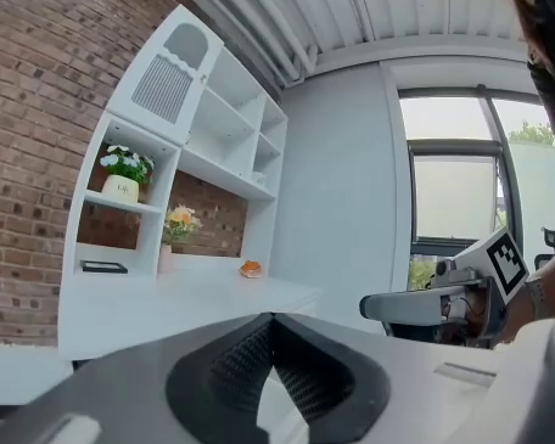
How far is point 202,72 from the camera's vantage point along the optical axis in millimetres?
646

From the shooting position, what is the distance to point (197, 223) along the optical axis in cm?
75.9

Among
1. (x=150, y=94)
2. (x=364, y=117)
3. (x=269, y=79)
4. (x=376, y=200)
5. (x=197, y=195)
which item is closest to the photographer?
(x=150, y=94)

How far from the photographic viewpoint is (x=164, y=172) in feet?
2.095

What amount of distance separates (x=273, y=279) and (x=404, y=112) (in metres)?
1.998

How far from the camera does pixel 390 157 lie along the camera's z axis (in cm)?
121.8

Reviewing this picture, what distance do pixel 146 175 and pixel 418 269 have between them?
1859mm

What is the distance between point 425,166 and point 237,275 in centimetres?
177.9

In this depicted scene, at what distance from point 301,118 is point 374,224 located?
3.970ft

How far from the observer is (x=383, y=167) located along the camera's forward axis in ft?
4.026

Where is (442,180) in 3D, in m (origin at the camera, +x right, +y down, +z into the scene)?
(1.428, -0.364, 1.271)

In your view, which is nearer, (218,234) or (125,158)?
(125,158)

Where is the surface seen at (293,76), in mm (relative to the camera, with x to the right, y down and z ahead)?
(166, -1426, 1522)

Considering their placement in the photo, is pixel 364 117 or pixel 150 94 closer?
pixel 150 94

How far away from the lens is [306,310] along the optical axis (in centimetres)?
78.4

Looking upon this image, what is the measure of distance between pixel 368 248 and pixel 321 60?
195.2 cm

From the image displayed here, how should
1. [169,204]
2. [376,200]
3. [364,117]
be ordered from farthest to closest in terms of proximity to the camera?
[364,117] > [376,200] > [169,204]

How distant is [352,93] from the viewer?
4.807 ft

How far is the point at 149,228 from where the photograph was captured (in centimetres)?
62.5

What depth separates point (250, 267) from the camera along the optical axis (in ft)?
3.404

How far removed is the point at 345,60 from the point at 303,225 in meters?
1.732

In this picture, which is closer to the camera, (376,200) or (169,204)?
(169,204)

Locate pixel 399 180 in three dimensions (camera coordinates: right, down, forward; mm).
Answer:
(869, -297, 1161)
